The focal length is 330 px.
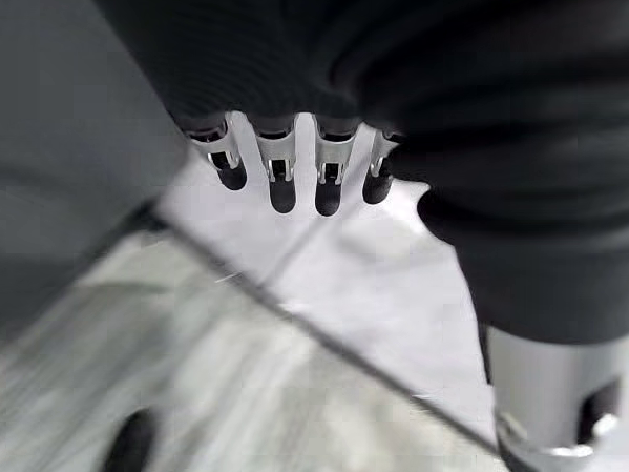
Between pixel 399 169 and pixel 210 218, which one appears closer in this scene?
pixel 399 169

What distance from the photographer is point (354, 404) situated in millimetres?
723

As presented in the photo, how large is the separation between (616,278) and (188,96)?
0.11 metres

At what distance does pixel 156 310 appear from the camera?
67.0 cm

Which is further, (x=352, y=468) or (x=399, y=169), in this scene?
(x=352, y=468)

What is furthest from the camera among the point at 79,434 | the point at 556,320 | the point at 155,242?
the point at 155,242

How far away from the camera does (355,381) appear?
2.453 ft

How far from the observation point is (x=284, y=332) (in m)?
0.74

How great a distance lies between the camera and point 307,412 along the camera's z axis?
681 millimetres

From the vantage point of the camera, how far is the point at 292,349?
72.9 cm

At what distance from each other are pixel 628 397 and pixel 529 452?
53.4 cm

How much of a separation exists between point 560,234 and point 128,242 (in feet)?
2.59

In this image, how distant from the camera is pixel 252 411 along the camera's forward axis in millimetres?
646

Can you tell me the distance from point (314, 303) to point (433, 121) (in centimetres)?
63.8

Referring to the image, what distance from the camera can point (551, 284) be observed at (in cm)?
7.0

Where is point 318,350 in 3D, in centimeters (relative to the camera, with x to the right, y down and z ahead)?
(1.0, 26.7, 74.9)

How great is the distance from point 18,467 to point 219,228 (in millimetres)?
497

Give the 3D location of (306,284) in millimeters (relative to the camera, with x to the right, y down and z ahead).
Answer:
(-17, 96, 645)

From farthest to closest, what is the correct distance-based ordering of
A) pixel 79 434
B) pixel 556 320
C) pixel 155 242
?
1. pixel 155 242
2. pixel 79 434
3. pixel 556 320

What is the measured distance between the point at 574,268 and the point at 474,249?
0.02 meters

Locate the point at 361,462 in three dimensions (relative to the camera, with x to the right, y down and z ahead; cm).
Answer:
(10.1, 48.2, 67.6)

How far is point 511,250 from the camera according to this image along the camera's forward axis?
0.07 metres
